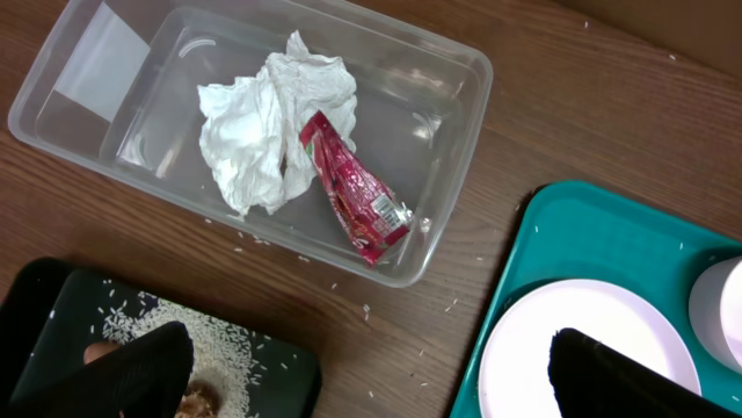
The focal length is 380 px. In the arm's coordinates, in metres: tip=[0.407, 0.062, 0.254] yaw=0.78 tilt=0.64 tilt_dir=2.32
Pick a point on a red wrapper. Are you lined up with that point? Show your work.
Red wrapper: at (375, 218)
Spot straight below the gripper: (363, 298)
Offset right in the image ≈ 0.009 m
Offset up in the image ≈ 0.071 m
Image right, in the arm's axes = (cos(yaw), sin(yaw)) = (cos(0.78), sin(0.78)) = (0.711, 0.703)
Image up, in the arm's axes = (-sin(yaw), cos(yaw)) = (-0.703, 0.711)
Move = offset right * image right + offset up * image up = 0.009 * (0.711, 0.703) + 0.071 * (-0.703, 0.711) = (-0.044, 0.057) m
New position = tip + move = (0.407, 0.062) + (-0.044, 0.057) = (0.363, 0.119) m
Distance to move = sqrt((-0.044)^2 + 0.057^2) = 0.072 m
Lined up (within 0.02 m)? 0.072 >= 0.02, so no
